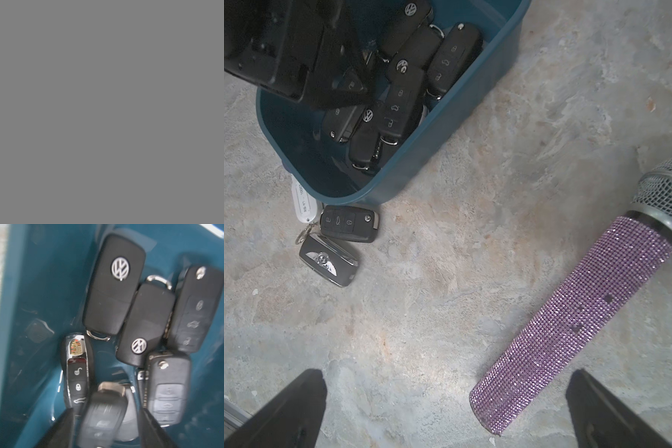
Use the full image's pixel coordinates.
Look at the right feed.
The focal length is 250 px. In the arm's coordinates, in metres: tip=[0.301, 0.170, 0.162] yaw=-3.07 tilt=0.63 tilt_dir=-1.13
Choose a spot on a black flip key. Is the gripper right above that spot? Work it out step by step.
Black flip key: at (346, 224)
Going straight down, the gripper lands at: (487, 311)
Offset right in the image: about -0.145 m
Offset up in the image: about 0.079 m
Image right, in the arm's axes = (cos(yaw), sin(yaw)) = (cos(-3.07), sin(-3.07)) = (-0.997, -0.072)
Image up, in the arm's axes = (-sin(yaw), cos(yaw)) = (0.072, -0.997)
Move = offset right * image right + offset up * image up = -0.145 * (-0.997, -0.072) + 0.079 * (0.072, -0.997) = (0.150, -0.068) m
New position = tip + move = (0.301, 0.170) + (0.150, -0.068) = (0.451, 0.102) m
Length of the move = sqrt(0.150^2 + (-0.068)^2) = 0.165 m
Lined up (within 0.02 m)? 0.165 >= 0.02, so no
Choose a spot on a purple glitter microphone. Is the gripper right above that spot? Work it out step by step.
Purple glitter microphone: at (600, 294)
Going straight down, the gripper lands at: (487, 311)
Offset right in the image: about 0.085 m
Offset up in the image: about 0.021 m
Image right, in the arm's axes = (cos(yaw), sin(yaw)) = (cos(-3.07), sin(-3.07)) = (-0.997, -0.072)
Image up, in the arm's axes = (-sin(yaw), cos(yaw)) = (0.072, -0.997)
Move = offset right * image right + offset up * image up = 0.085 * (-0.997, -0.072) + 0.021 * (0.072, -0.997) = (-0.083, -0.027) m
New position = tip + move = (0.301, 0.170) + (-0.083, -0.027) = (0.218, 0.143) m
Length of the move = sqrt((-0.083)^2 + (-0.027)^2) = 0.087 m
Lined up (within 0.02 m)? 0.087 >= 0.02, so no
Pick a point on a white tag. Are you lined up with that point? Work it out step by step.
White tag: at (303, 202)
Going straight down, the gripper lands at: (487, 311)
Offset right in the image: about -0.205 m
Offset up in the image: about 0.105 m
Image right, in the arm's axes = (cos(yaw), sin(yaw)) = (cos(-3.07), sin(-3.07)) = (-0.997, -0.072)
Image up, in the arm's axes = (-sin(yaw), cos(yaw)) = (0.072, -0.997)
Move = offset right * image right + offset up * image up = -0.205 * (-0.997, -0.072) + 0.105 * (0.072, -0.997) = (0.212, -0.090) m
New position = tip + move = (0.301, 0.170) + (0.212, -0.090) = (0.513, 0.080) m
Length of the move = sqrt(0.212^2 + (-0.090)^2) = 0.230 m
Lined up (within 0.02 m)? 0.230 >= 0.02, so no
